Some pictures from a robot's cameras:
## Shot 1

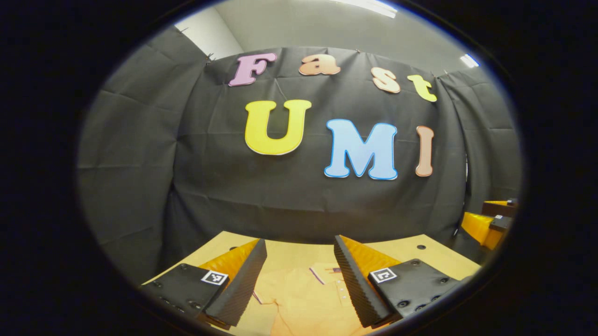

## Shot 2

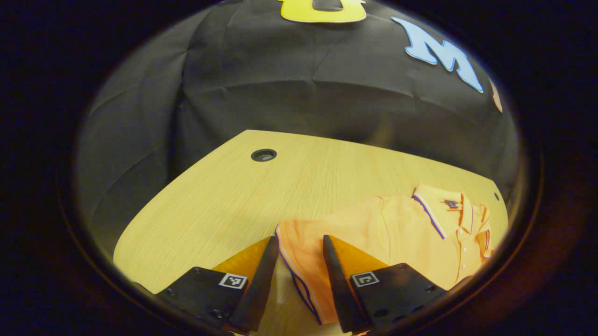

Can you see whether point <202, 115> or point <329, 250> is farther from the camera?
point <202, 115>
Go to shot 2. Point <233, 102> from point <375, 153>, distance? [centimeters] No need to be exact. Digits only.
52
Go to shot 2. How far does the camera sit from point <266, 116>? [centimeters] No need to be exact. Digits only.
47
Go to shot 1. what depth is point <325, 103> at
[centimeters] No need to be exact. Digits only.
71
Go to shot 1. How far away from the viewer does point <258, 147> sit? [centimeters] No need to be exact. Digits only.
73
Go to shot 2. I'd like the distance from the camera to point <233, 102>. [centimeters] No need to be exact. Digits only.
47
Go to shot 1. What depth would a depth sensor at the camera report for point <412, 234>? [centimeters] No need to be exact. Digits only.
64
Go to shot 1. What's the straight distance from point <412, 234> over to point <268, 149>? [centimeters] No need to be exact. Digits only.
102
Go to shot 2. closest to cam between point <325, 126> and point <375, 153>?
point <375, 153>
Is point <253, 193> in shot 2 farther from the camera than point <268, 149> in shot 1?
Nope.
